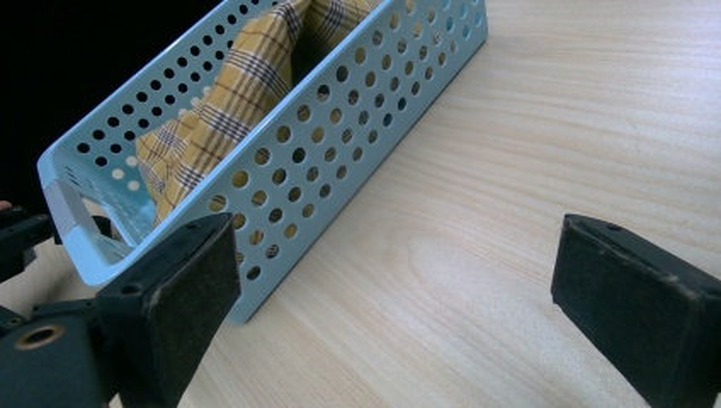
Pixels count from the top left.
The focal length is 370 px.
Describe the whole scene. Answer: A light blue plastic basket with round holes sits on a pale wood-grain surface, with a yellow plaid cloth inside it. Two dark gripper fingers reach in from the lower left and the right, and the top left corner of the view is black.
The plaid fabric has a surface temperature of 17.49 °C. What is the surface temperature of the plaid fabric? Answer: 17.49 °C
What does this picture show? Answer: It shows a robot gripper's open dark fingers near a light blue perforated basket holding a plaid cloth on a wood-grain surface.
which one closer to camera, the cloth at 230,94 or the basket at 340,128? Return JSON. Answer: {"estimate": "cloth"}
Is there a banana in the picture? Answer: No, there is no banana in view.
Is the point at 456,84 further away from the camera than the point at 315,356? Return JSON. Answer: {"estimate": true}
